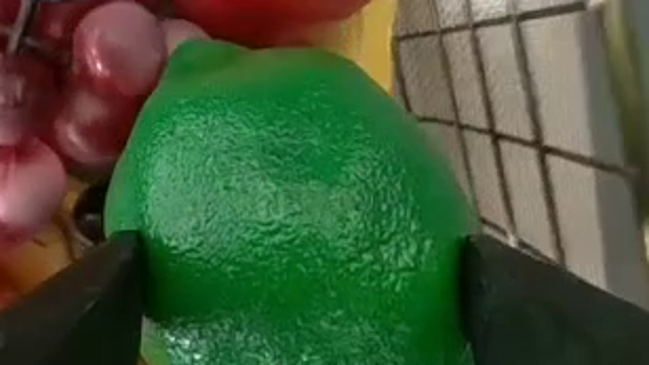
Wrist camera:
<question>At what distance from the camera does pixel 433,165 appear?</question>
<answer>10.8 centimetres</answer>
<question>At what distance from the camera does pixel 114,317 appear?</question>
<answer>8.3 centimetres</answer>
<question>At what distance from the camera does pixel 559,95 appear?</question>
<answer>23.6 centimetres</answer>
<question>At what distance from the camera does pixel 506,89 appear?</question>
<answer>23.7 centimetres</answer>
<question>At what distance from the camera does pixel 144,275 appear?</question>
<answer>10.4 centimetres</answer>
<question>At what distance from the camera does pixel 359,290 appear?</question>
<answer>9.9 centimetres</answer>
